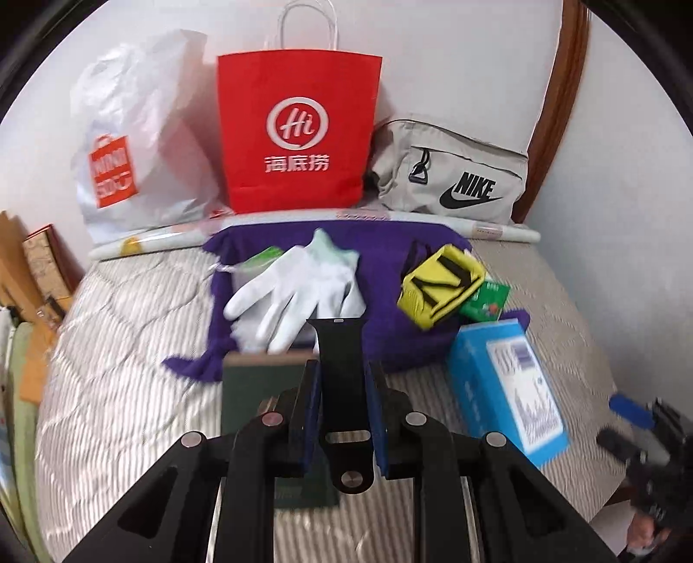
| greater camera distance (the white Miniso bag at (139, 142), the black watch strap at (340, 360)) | The white Miniso bag. |
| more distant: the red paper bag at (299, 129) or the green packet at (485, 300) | The red paper bag. |
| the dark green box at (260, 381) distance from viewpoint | 18.0 centimetres. |
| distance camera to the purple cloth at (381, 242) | 37.6 centimetres. |
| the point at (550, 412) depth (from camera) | 17.8 centimetres. |
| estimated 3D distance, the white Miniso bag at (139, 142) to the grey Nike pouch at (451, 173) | 47.4 centimetres. |
